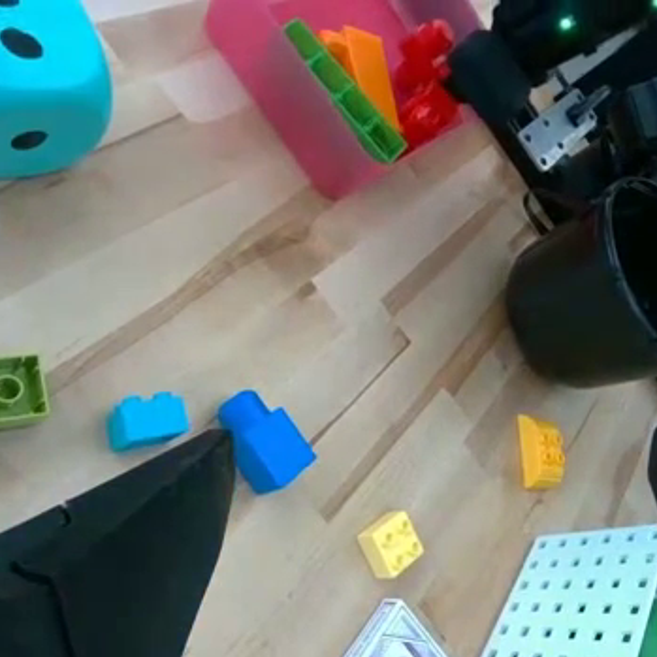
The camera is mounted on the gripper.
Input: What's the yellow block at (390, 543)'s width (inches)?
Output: 1.4 inches
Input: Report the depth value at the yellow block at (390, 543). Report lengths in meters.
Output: 0.395 meters
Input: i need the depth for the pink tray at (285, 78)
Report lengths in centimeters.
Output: 43.1 centimeters
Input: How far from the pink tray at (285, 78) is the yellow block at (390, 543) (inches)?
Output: 12.9 inches
